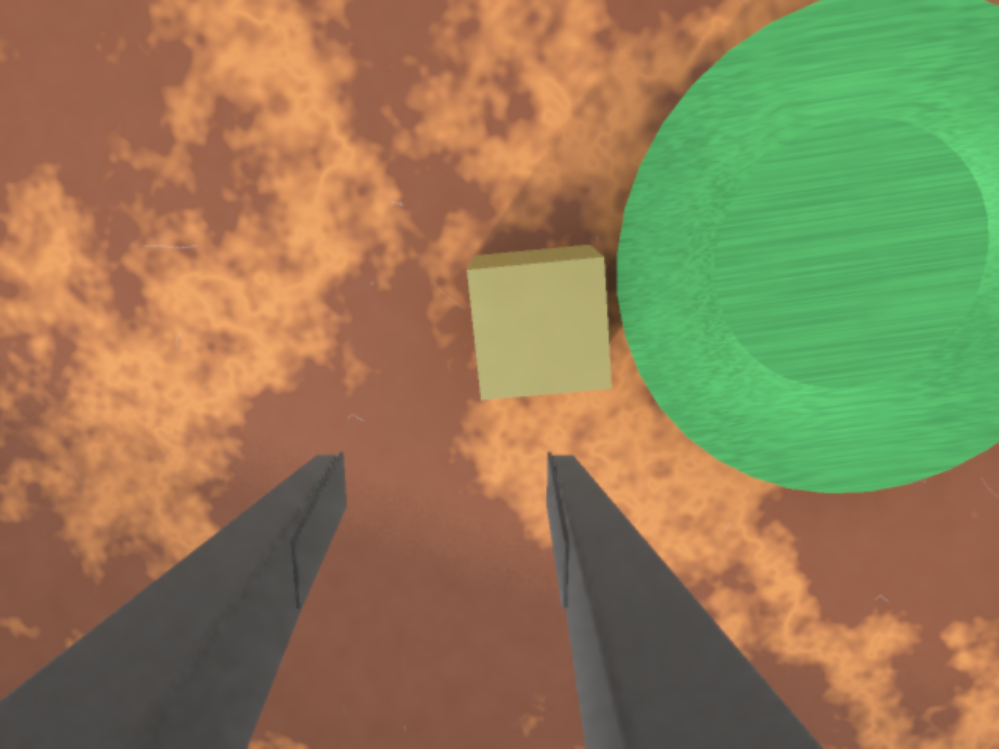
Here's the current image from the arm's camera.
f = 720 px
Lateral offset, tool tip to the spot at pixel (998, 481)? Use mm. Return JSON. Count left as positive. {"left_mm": -202}
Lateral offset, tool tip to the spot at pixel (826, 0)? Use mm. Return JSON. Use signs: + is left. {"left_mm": -110}
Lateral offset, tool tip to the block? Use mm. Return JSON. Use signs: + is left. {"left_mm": -24}
